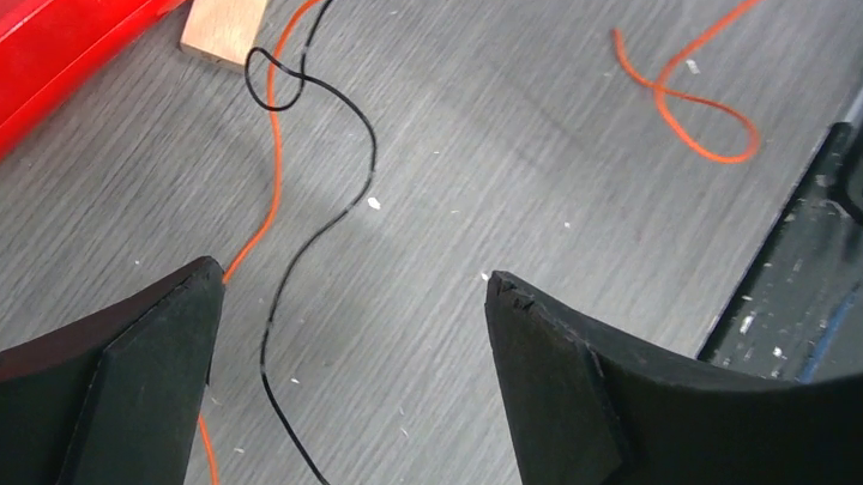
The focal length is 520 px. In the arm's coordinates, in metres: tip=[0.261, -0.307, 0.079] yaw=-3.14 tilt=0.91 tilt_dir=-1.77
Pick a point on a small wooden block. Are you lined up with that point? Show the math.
Small wooden block: pixel (230, 1)
Where the gripper would land if lowered vertically: (313, 260)
Offset right in the image ≈ -0.034 m
Offset up in the image ≈ 0.096 m
Image right, in the arm's axes = (cos(yaw), sin(yaw)) = (cos(-3.14), sin(-3.14)) = (-1.000, -0.002)
Image up, in the arm's axes = (-sin(yaw), cos(yaw)) = (0.002, -1.000)
Move = offset right × image right + offset up × image up = -0.034 × (-1.000, -0.002) + 0.096 × (0.002, -1.000) = (0.034, -0.096) m
Target = tip + move = (0.261, -0.307) + (0.034, -0.096) = (0.295, -0.403) m
Distance to move = √(0.034² + (-0.096)²) = 0.102 m
Lined up (within 0.02 m)? 0.102 ≥ 0.02, so no
